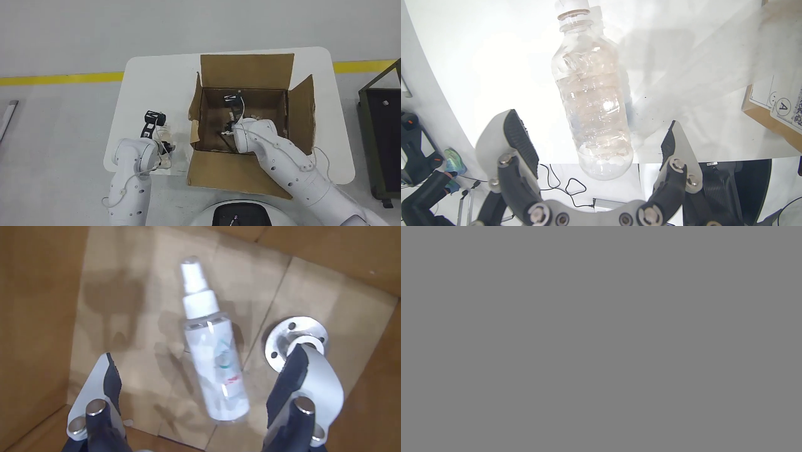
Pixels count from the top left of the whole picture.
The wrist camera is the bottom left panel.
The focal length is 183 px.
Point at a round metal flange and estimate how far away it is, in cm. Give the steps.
Pixel: (277, 343)
Opposite edges: (264, 353), (325, 329)
Apparent span = sqrt((325 - 264)**2 + (353 - 329)**2) = 66 px
Physical span ~ 5.8 cm
Depth = focal length * physical span / apparent span = 183 * 5.8 / 66 = 16.1 cm
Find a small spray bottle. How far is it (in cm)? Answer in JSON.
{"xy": [213, 359], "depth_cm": 14.3}
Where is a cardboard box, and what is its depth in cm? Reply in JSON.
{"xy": [22, 285], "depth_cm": 12.0}
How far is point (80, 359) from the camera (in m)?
0.196
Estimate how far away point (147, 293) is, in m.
0.171
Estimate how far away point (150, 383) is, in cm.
19.7
